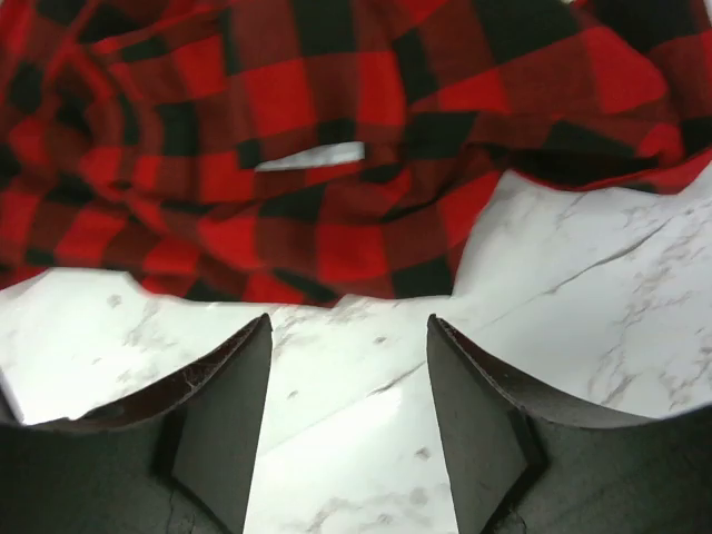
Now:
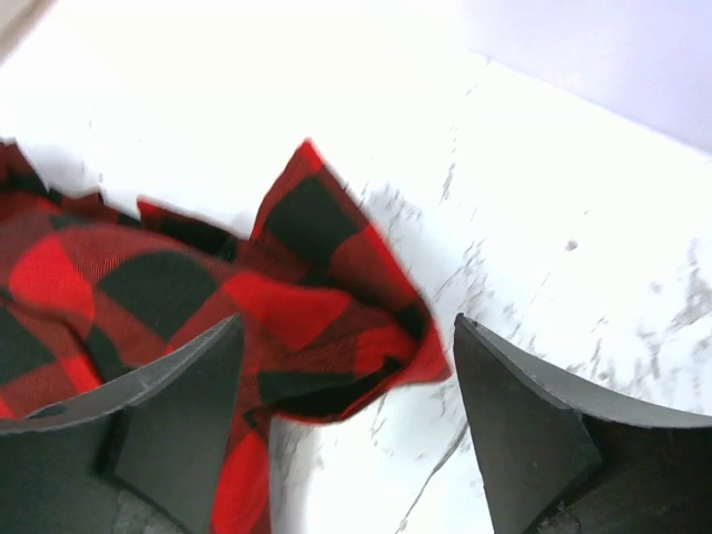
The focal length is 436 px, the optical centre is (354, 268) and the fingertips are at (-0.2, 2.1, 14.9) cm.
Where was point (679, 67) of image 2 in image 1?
out of view
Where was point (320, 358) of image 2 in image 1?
[623, 128]
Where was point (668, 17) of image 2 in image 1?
out of view
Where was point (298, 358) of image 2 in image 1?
[606, 120]
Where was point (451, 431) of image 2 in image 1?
[623, 242]
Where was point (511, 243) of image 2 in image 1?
out of view
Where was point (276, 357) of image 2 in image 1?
[586, 110]
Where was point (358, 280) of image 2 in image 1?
[670, 77]
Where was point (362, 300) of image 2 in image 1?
[671, 96]
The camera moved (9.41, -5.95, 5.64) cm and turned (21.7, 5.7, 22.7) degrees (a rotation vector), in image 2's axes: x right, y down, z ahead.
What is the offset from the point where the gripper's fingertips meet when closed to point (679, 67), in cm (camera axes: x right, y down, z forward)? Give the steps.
Match in image 1: out of view, so can't triangulate
Depth ≈ 21.6 cm
Right of the camera ≈ 16.3 cm
Down from the camera ≈ -10.1 cm
From the fingertips = (right, down, depth) - fingertips = (16.3, -10.1, 21.6) - (-0.2, 2.1, 14.9) = (16.5, -12.2, 6.7) cm
Would closing now pinch that exact spot? no
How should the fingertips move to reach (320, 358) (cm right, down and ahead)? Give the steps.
Match in image 1: (623, 128)
Lens distortion: small
Without the rotation = (623, 128) rotated by (-21.7, -5.7, -22.7) degrees = (514, 224)
Disparity in x = 514 - 320 = 194 px
Pixels from centre = 514 - 354 = 160 px
Depth = (focal length * move right - pixels from centre * move ahead) / disparity = (436 * 9.41 - 160 * 5.64) / 194 = (4102.76 - 902.4) / 194 = 3200.36 / 194 = 16.5 cm
Right of the camera = (x - centre x) * depth / focal length = (320 - 354) * 16.5 / 436 = -1.3 cm
Down from the camera = (y - centre y) * depth / focal length = (358 - 268) * 16.5 / 436 = 3.4 cm
From the fingertips = (right, down, depth) - fingertips = (-1.3, 3.4, 16.5) - (-0.2, 2.1, 14.9) = (-1.1, 1.3, 1.6) cm
Would closing now pinch that exact spot? no
